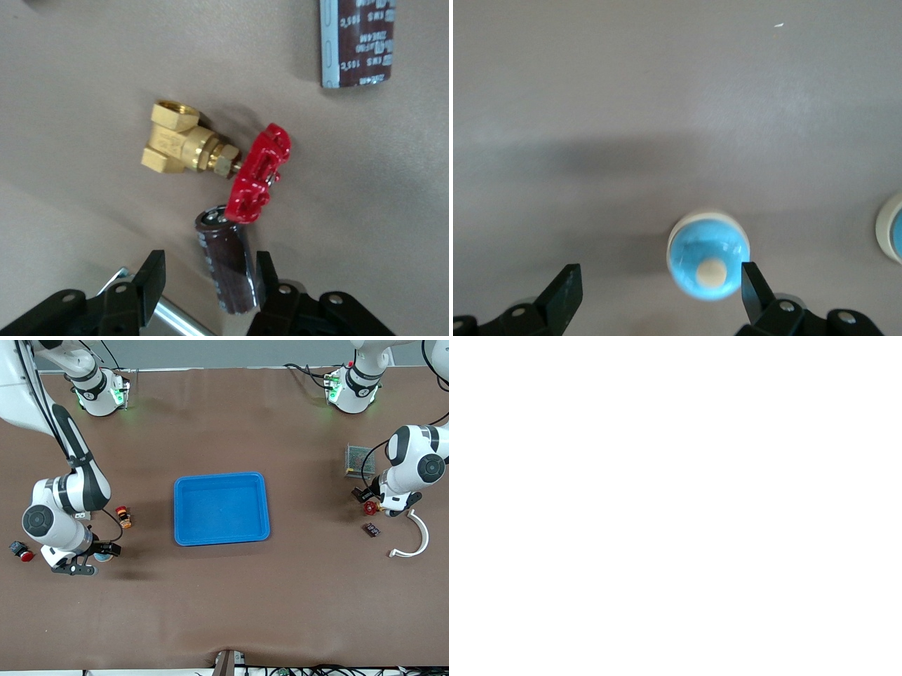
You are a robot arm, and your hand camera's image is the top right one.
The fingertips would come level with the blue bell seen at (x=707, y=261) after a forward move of 1.7 cm.
